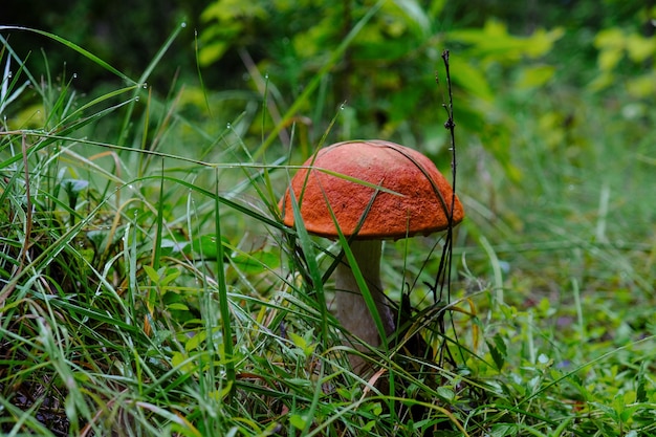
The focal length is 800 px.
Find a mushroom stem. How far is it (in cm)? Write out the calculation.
Location: (355, 300)
Edge pixels: (361, 240), (361, 369)
Apparent size = 369 - 240 = 129 px
Real size ≈ 7.5 cm
Depth = focal length · real size / apparent size = 800 · 7.5 / 129 = 46.5 cm
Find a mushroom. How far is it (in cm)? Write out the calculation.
Location: (369, 217)
Edge pixels: (354, 368), (377, 141)
Apparent size = √((377 - 354)² + (368 - 141)²) = 228 px
Real size ≈ 12.0 cm
Depth = focal length · real size / apparent size = 800 · 12.0 / 228 = 42.1 cm
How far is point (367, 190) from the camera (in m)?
0.415
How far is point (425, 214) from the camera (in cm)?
41.8
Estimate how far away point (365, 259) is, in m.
0.460
